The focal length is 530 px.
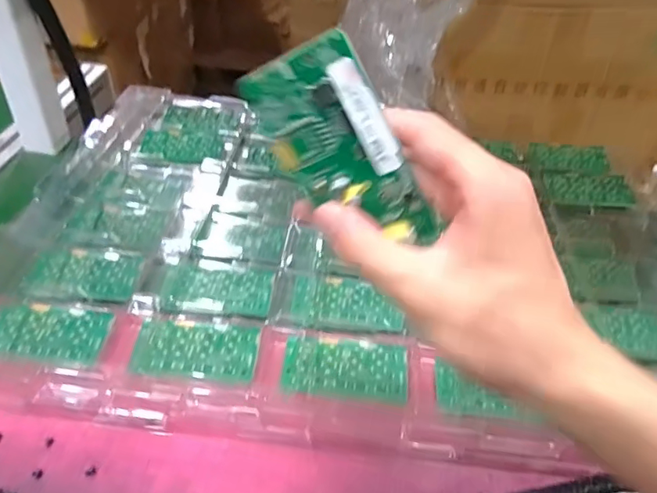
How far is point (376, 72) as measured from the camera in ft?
2.515

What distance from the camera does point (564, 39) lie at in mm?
851

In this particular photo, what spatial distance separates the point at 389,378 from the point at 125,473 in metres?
0.192

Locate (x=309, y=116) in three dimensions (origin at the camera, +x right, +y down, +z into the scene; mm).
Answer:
(-8, -53, 217)

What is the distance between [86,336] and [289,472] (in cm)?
19.2

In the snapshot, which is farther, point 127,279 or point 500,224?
point 127,279

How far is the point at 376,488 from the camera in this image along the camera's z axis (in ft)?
1.125

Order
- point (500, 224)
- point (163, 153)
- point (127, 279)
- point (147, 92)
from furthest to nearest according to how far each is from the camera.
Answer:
point (147, 92), point (163, 153), point (127, 279), point (500, 224)

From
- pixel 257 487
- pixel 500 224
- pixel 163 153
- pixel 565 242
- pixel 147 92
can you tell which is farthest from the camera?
pixel 147 92

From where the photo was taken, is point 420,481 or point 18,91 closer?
point 420,481

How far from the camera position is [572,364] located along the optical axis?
0.191 metres

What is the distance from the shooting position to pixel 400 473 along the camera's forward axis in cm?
34.9

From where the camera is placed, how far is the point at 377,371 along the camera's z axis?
40.3 cm

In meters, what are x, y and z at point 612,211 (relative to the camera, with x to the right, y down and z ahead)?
(0.314, -0.039, 0.587)

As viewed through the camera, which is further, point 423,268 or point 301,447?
point 301,447

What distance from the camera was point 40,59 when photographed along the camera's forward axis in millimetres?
571

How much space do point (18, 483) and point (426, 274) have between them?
299mm

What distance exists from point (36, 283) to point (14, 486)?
0.566 feet

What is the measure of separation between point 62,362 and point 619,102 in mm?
912

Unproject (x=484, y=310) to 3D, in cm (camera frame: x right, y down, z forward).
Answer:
(5.8, 2.4, 19.7)

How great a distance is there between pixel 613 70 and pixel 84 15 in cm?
99.0

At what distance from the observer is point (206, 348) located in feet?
1.342

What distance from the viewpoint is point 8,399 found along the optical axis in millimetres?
375
